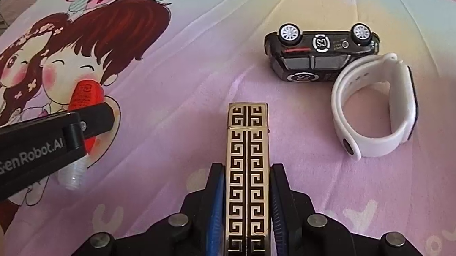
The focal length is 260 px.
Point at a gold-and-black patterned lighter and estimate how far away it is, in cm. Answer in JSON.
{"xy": [247, 162], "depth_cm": 11.3}
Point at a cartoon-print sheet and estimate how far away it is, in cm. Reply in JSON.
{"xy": [170, 38], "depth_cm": 20.1}
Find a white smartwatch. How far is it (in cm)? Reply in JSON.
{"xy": [376, 69], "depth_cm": 13.8}
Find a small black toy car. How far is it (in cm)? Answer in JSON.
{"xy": [298, 55], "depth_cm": 14.4}
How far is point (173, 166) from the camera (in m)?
0.14
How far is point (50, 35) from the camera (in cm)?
24.1
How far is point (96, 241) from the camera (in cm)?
6.3
